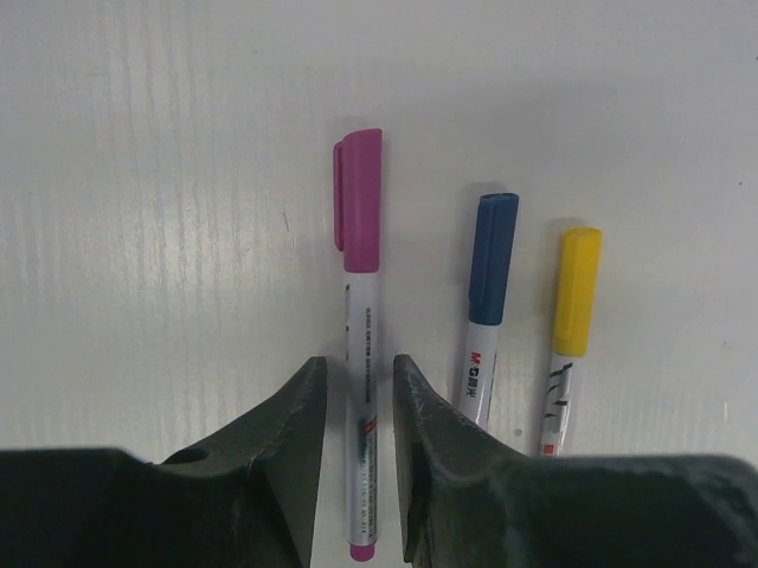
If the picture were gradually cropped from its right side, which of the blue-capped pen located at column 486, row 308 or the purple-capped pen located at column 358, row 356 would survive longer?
the purple-capped pen

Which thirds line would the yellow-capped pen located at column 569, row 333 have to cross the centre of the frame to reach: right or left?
left

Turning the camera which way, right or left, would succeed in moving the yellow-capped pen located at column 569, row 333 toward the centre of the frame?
right

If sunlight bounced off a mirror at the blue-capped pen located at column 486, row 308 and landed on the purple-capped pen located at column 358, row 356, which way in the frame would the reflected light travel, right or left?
left

